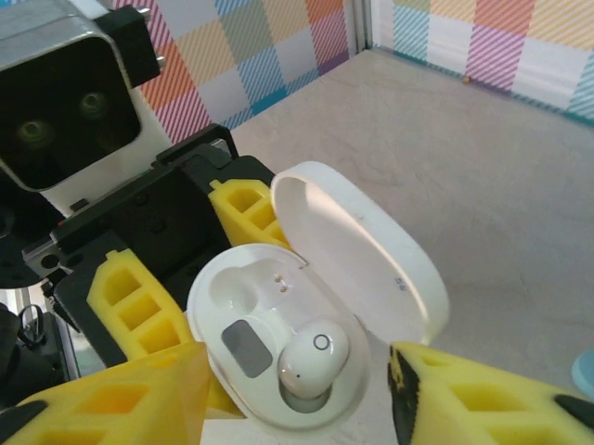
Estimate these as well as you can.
[request] Forward gap along the gripper's pointing direction between gripper tips and the white charging case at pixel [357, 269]? Reply in plain English.
[reply] 2.0 cm.
[request] In image terms, is the white charging case left of the end effector? (yes/no)
[reply] no
[request] I'd like to know the vertical offset, gripper frame, from my fingers' line to the white charging case. Reply in plain English.
[reply] Should be 1.5 cm up.
[request] Sideways adjustment for the white earbud? Reply in plain English.
[reply] Just about 0.3 cm right.
[request] How much distance separates the camera from the white earbud? Reply in plain English.
[reply] 9.2 cm.
